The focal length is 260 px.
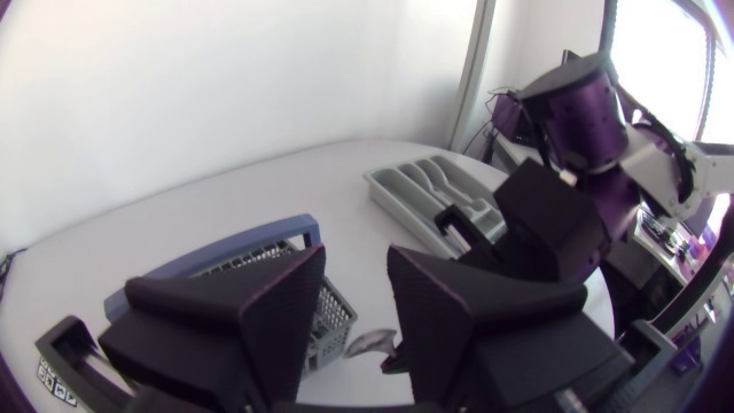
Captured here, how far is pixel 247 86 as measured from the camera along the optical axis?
0.57 metres

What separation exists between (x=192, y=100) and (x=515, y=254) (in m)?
0.65

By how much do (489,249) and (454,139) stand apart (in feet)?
2.83

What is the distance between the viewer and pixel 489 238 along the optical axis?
0.49 m

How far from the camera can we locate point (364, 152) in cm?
80.8

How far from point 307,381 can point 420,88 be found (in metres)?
1.04

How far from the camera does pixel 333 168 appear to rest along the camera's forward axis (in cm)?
71.0

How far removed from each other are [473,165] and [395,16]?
578 millimetres

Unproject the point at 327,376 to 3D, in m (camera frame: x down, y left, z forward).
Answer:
(0.251, 0.038, 0.276)

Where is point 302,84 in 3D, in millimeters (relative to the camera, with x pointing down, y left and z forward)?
(-285, 150, 672)

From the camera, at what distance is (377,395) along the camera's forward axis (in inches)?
10.21

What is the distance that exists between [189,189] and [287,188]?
254 millimetres

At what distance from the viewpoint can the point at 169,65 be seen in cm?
41.7

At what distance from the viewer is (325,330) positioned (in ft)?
0.75

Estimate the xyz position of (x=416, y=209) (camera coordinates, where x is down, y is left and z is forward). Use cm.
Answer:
(5.1, -14.1, 59.0)

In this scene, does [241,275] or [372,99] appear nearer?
[241,275]

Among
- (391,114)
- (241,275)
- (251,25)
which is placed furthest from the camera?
(391,114)

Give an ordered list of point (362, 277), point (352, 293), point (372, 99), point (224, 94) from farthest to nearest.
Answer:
point (372, 99), point (224, 94), point (362, 277), point (352, 293)

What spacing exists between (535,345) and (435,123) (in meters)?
1.27

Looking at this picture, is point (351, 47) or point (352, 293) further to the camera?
point (351, 47)

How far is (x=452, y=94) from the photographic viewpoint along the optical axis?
1.18m

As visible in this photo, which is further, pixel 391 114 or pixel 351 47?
pixel 391 114

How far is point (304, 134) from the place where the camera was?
767 millimetres
